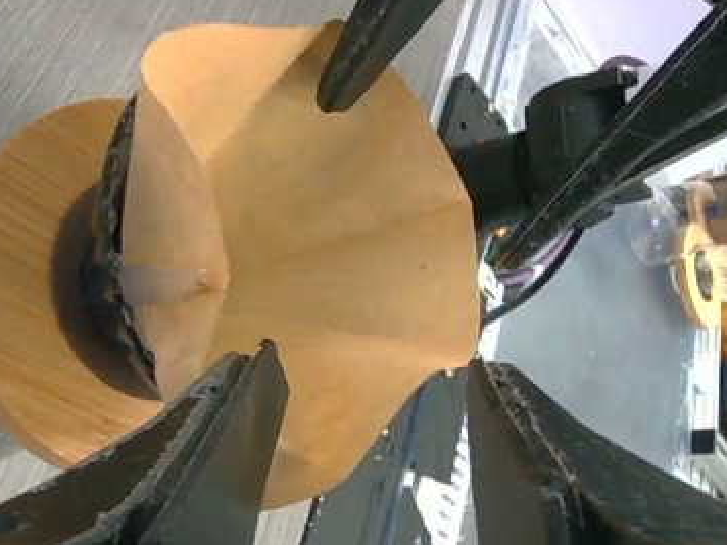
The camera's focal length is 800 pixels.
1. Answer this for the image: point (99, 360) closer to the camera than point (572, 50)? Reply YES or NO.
YES
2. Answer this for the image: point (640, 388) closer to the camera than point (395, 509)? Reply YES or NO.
NO
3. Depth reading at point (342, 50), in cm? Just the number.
17.6
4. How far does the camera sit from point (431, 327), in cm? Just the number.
19.7
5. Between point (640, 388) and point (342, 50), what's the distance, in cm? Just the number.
68.4
